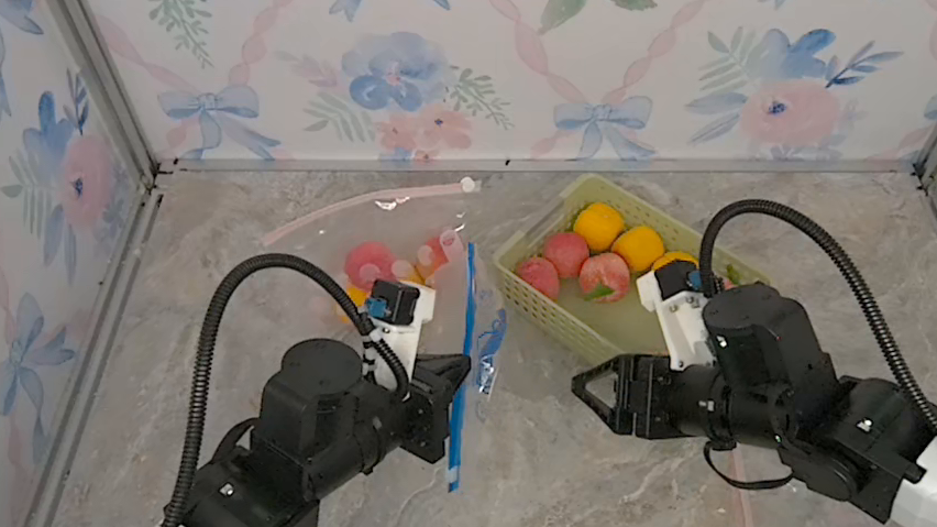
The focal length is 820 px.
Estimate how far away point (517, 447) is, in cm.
94.6
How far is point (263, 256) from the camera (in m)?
0.551
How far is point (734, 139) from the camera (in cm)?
123.1
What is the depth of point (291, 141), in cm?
123.2
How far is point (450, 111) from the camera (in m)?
1.192
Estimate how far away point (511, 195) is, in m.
1.196
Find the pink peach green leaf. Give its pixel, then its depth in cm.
(598, 273), 102.9 cm
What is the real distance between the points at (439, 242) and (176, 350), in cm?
35.7
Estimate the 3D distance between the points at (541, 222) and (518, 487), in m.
0.335
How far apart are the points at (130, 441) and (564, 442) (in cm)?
50.2
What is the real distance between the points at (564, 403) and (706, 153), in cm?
48.7
